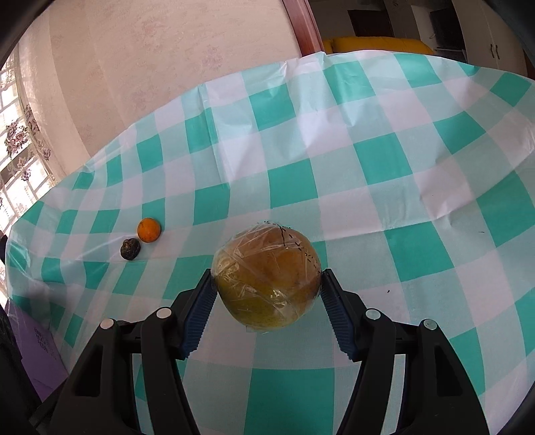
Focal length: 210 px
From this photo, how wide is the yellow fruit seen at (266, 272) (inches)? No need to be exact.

around 2 in

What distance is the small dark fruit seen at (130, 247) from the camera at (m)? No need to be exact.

around 0.26 m

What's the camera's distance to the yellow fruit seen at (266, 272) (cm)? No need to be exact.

around 10 cm

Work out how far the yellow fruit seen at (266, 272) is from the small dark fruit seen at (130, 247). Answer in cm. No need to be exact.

around 26 cm

